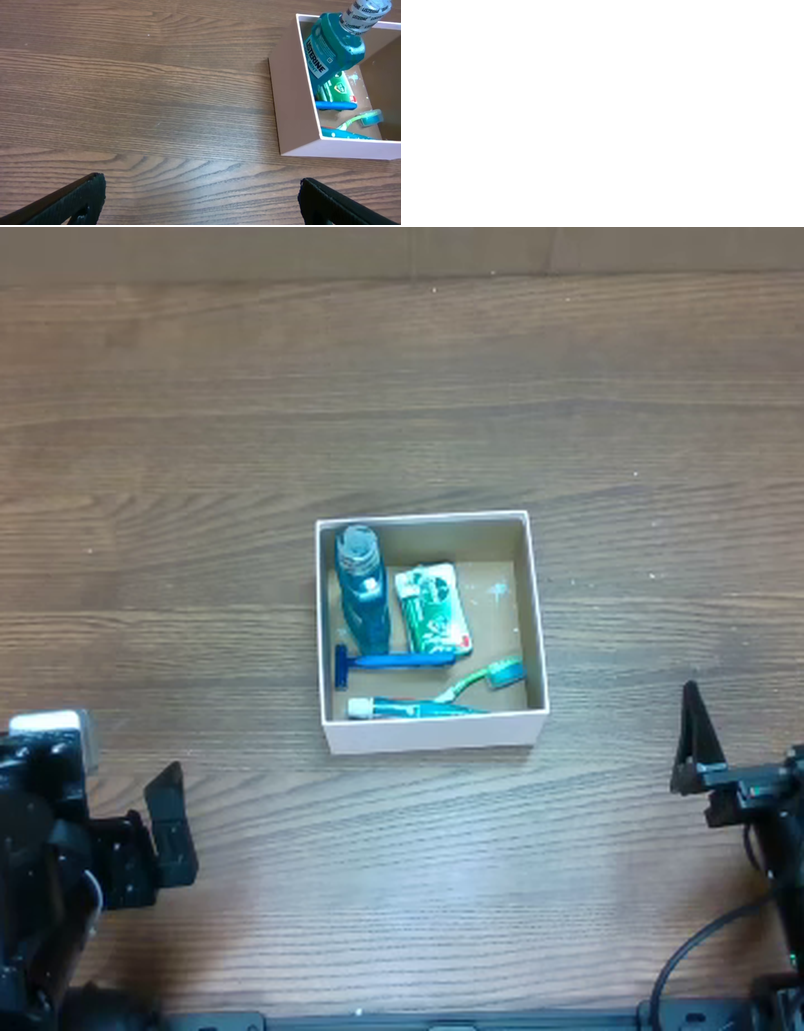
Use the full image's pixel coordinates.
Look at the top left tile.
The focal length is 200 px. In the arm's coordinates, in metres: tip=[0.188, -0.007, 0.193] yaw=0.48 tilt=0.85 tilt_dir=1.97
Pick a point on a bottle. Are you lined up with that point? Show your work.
Bottle: at (332, 46)
Going straight down, the gripper lands at: (185, 192)
Offset right in the picture: about 0.167 m
Offset up in the picture: about 0.165 m
Picture right, in the arm's axes = (cos(yaw), sin(yaw)) = (cos(0.48), sin(0.48)) = (0.887, 0.462)
Picture up, in the arm's axes = (-sin(yaw), cos(yaw)) = (-0.462, 0.887)
Move = offset right * picture right + offset up * picture up = 0.167 * (0.887, 0.462) + 0.165 * (-0.462, 0.887) = (0.072, 0.224) m
Goal = tip + move = (0.188, -0.007) + (0.072, 0.224) = (0.260, 0.217) m
Length of the move = sqrt(0.072^2 + 0.224^2) = 0.235 m
Lined up (within 0.02 m)? 0.235 >= 0.02, so no
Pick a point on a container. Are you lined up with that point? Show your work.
Container: at (294, 112)
Going straight down, the gripper lands at: (185, 192)
Offset right in the picture: about 0.143 m
Offset up in the picture: about 0.103 m
Picture right, in the arm's axes = (cos(yaw), sin(yaw)) = (cos(0.48), sin(0.48)) = (0.887, 0.462)
Picture up, in the arm's axes = (-sin(yaw), cos(yaw)) = (-0.462, 0.887)
Move = offset right * picture right + offset up * picture up = 0.143 * (0.887, 0.462) + 0.103 * (-0.462, 0.887) = (0.079, 0.157) m
Goal = tip + move = (0.188, -0.007) + (0.079, 0.157) = (0.267, 0.150) m
Length of the move = sqrt(0.079^2 + 0.157^2) = 0.176 m
Lined up (within 0.02 m)? 0.176 >= 0.02, so no
